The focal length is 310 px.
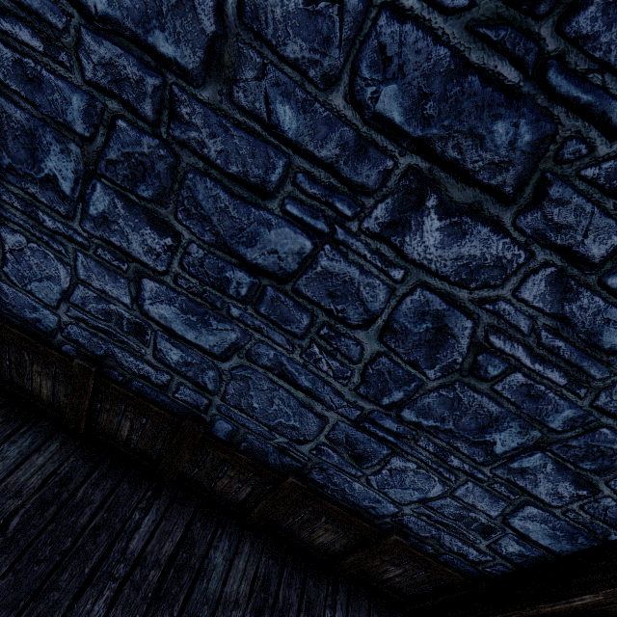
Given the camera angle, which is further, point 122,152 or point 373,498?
point 373,498

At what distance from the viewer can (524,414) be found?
179cm

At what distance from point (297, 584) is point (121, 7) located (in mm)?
4256

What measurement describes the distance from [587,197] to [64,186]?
2511mm

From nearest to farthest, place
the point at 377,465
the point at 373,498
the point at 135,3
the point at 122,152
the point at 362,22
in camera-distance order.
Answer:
the point at 362,22 → the point at 135,3 → the point at 122,152 → the point at 377,465 → the point at 373,498

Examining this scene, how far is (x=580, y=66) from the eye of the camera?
1051 millimetres

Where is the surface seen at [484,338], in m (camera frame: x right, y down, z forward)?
(0.92, 0.16, 1.61)

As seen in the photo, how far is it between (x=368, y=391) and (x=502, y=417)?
79cm

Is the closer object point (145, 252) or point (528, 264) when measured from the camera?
point (528, 264)

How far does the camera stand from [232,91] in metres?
1.30

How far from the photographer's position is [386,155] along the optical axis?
1302mm

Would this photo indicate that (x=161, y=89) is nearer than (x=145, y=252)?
Yes

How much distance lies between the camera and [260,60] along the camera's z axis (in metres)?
1.23

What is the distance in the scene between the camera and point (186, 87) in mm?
1335

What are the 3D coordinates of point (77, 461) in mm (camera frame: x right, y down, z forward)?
(-2089, 1382, 2791)

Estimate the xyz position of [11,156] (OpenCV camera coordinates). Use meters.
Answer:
(-1.62, -0.83, 1.68)

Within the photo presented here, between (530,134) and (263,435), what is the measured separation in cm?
237

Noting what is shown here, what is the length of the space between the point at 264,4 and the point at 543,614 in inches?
161

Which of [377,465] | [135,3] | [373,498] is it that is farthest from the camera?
[373,498]

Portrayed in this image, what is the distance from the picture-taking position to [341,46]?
1.16m

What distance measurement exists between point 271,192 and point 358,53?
63 centimetres

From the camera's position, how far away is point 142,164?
1.54m

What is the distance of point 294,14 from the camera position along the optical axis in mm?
1144
